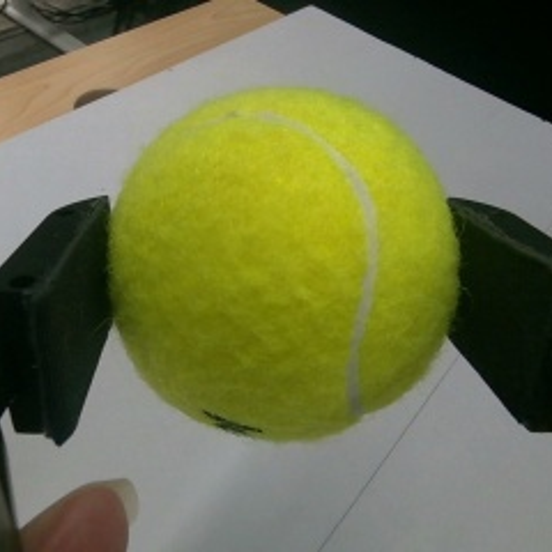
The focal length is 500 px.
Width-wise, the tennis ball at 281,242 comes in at 0.065 m.
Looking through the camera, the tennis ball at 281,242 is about 0.080 m away.
